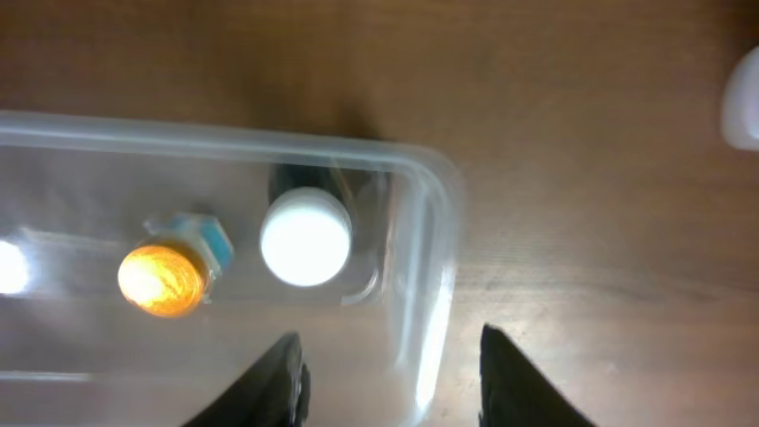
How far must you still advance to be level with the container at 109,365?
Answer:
123 millimetres.
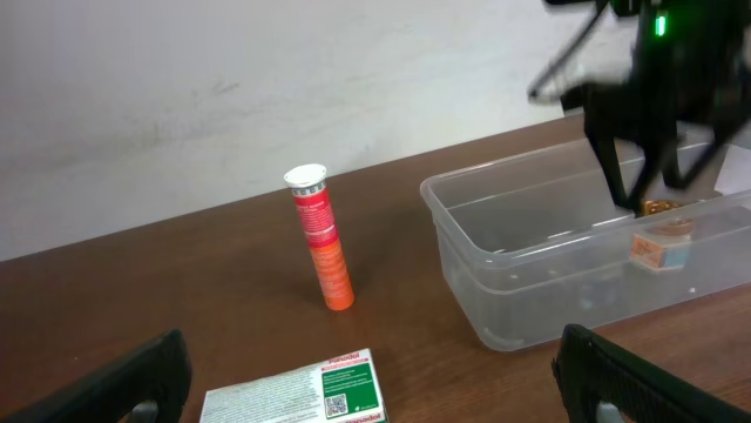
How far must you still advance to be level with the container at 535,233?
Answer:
271 millimetres.
